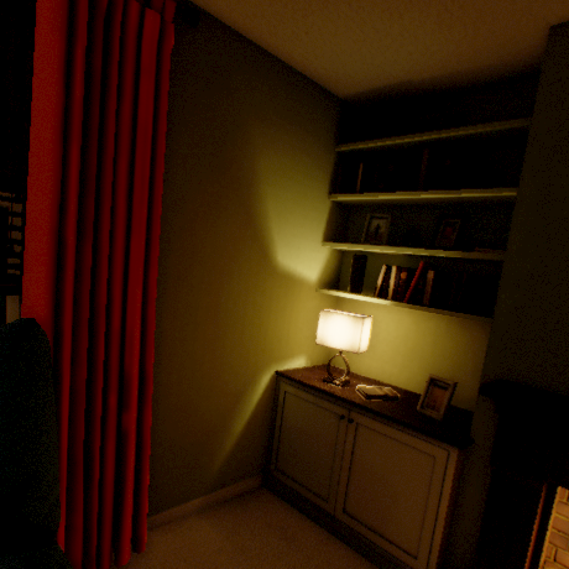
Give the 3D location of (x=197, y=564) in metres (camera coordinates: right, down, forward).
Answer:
(-0.41, 1.33, 1.76)

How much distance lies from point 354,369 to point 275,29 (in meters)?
1.96

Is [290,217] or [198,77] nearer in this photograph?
[198,77]

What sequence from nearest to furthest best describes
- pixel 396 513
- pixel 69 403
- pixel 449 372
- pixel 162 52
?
pixel 69 403, pixel 162 52, pixel 396 513, pixel 449 372

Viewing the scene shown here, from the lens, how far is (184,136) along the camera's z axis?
1.89 metres

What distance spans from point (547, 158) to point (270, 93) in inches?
53.8

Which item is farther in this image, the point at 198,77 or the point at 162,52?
the point at 198,77

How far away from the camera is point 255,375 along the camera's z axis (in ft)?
7.72

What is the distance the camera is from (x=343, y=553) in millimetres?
1925

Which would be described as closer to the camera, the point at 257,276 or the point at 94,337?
the point at 94,337

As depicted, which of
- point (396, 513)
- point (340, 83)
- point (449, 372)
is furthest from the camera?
point (340, 83)

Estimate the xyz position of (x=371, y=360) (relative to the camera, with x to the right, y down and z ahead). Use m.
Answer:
(0.58, 0.51, 2.57)

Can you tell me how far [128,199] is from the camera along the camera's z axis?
1563 mm

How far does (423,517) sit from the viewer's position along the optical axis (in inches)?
68.0

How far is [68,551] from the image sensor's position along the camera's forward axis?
150 cm

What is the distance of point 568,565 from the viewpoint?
1701 mm

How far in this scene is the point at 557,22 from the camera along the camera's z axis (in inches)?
63.3

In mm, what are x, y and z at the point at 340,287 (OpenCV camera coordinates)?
(402, 33, 2795)

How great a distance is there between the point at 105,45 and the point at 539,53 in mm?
1798

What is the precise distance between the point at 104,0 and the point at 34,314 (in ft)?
3.54

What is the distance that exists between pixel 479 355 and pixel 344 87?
171cm

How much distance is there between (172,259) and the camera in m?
1.91

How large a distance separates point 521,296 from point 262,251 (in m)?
1.32
